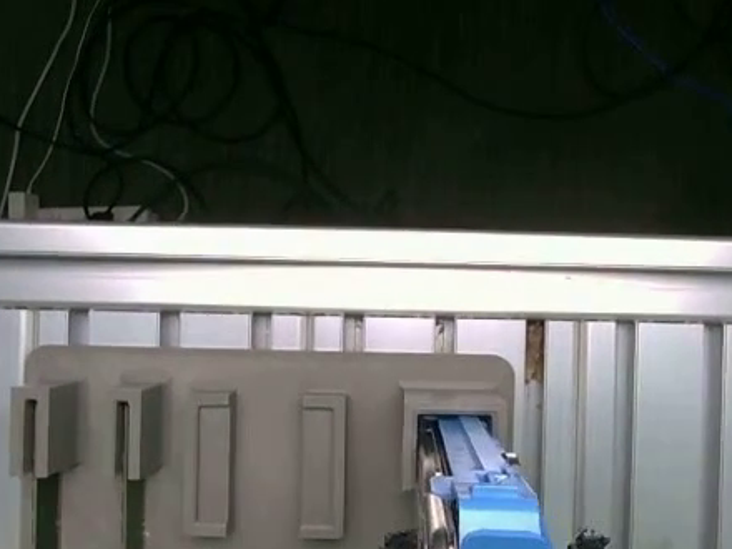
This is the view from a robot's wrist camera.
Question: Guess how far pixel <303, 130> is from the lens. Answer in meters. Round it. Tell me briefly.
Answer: 1.15 m from the camera.

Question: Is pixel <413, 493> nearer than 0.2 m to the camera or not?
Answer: nope

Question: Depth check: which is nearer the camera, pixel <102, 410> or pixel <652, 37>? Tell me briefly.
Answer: Closer: pixel <102, 410>

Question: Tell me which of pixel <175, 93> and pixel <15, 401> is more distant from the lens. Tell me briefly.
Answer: That would be pixel <175, 93>.

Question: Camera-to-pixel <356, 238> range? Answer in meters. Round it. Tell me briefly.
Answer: Looks like 0.29 m.

